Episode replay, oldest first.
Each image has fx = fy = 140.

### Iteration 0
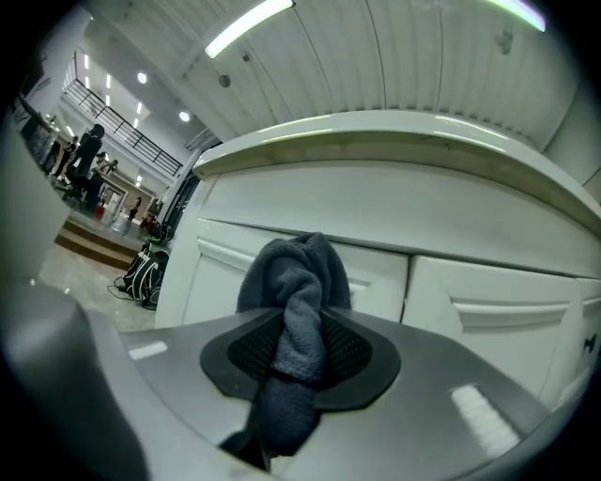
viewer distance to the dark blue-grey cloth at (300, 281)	9.8 centimetres

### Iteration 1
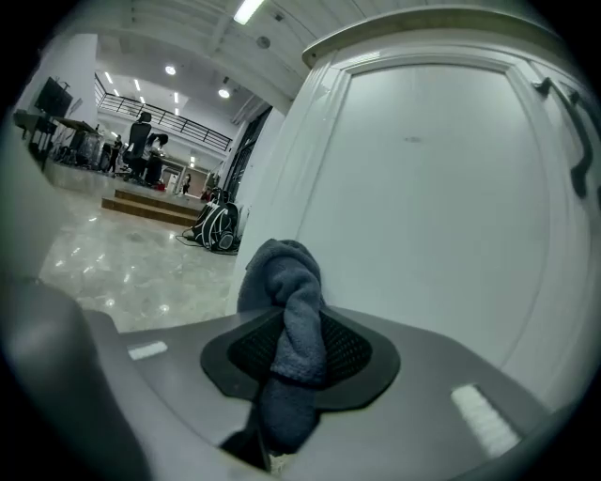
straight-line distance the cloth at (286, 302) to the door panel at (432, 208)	11.5 centimetres
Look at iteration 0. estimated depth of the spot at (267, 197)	15.7 centimetres

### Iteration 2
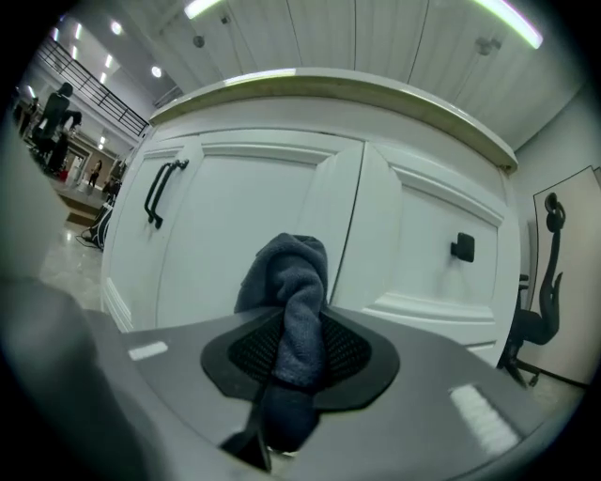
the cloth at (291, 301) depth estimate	9.3 centimetres
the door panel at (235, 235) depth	15.1 centimetres
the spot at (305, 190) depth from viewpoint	14.9 centimetres

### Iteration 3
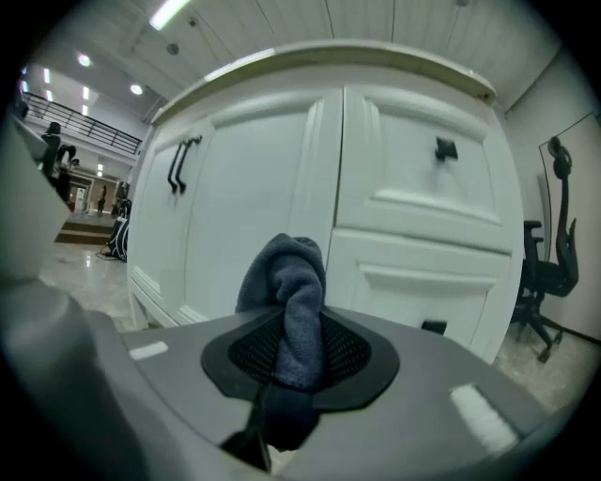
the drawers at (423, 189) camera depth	13.3 centimetres
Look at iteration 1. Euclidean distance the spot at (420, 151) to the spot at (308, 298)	13.1 centimetres

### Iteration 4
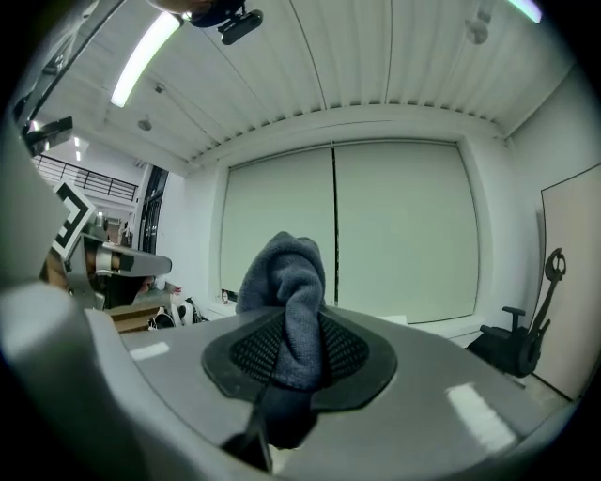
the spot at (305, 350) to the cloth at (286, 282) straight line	5.0 centimetres
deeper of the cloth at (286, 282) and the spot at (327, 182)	the spot at (327, 182)
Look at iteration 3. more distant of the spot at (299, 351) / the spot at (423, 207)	the spot at (423, 207)
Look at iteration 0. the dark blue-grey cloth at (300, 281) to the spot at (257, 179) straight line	14.4 centimetres
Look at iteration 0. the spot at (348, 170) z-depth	13.2 centimetres
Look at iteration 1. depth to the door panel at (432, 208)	6.7 centimetres
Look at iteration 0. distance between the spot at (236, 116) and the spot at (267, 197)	295.9 centimetres
